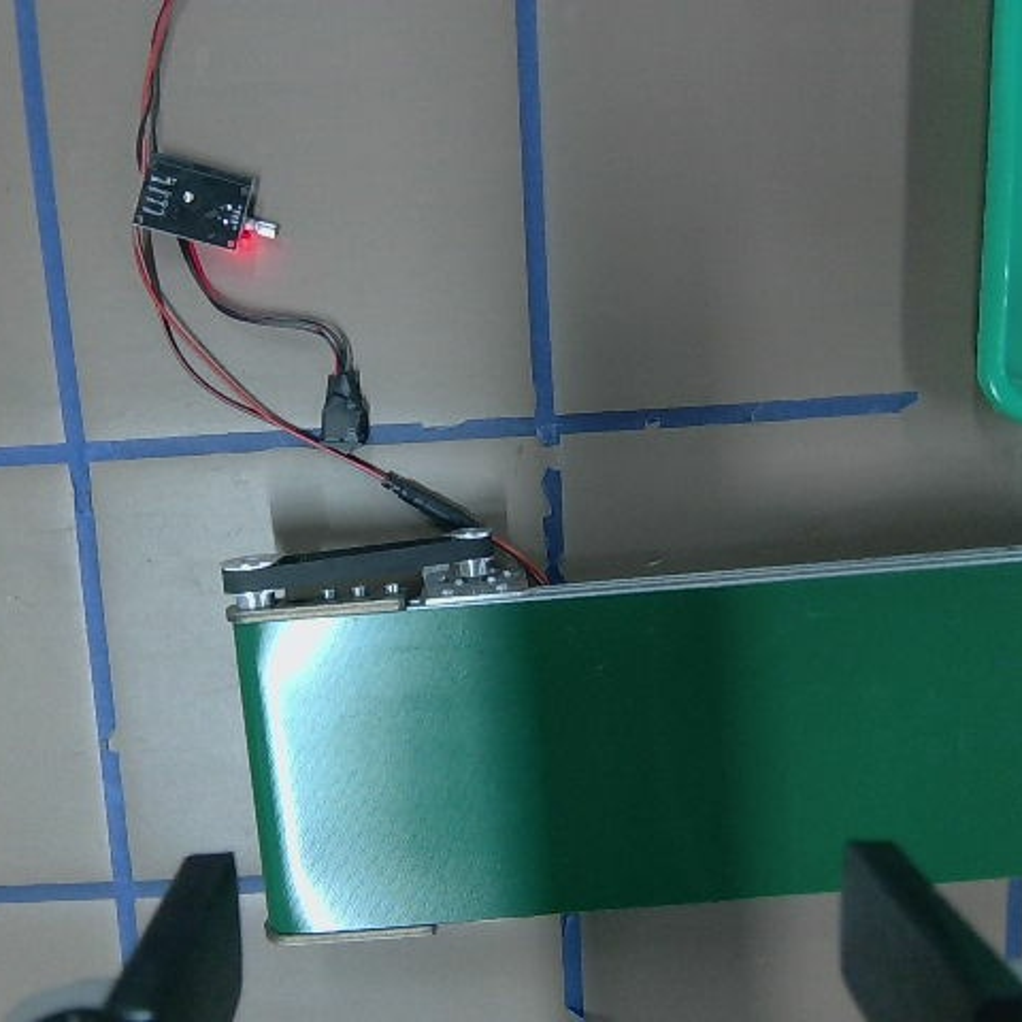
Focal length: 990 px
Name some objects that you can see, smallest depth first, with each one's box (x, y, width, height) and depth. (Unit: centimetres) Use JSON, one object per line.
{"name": "black cable connector", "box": [322, 370, 48, 84], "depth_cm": 48.9}
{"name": "black cable connector", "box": [383, 473, 98, 57], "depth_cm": 49.8}

